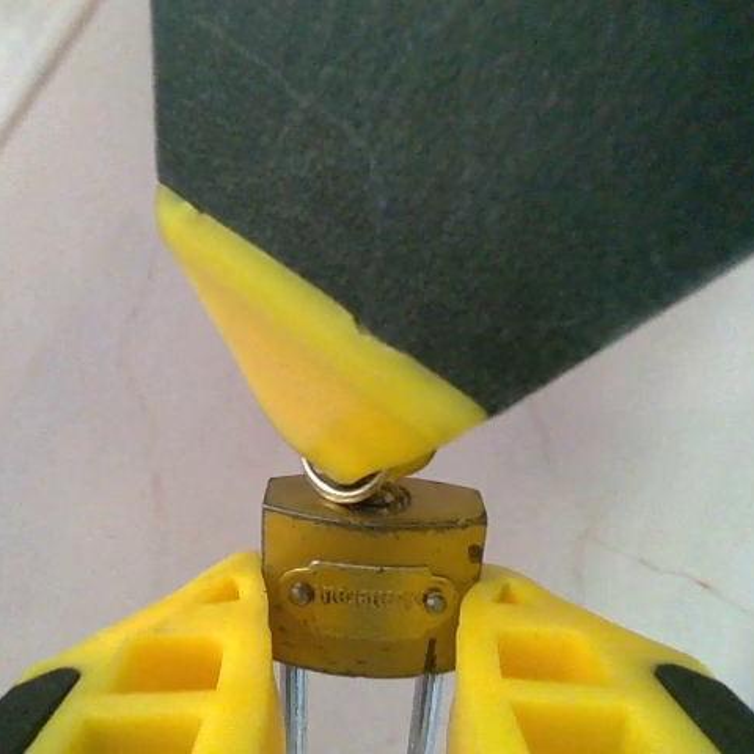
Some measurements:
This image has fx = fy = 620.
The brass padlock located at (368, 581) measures 2.8 centimeters across.
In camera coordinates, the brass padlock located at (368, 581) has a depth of 7.9 centimeters.
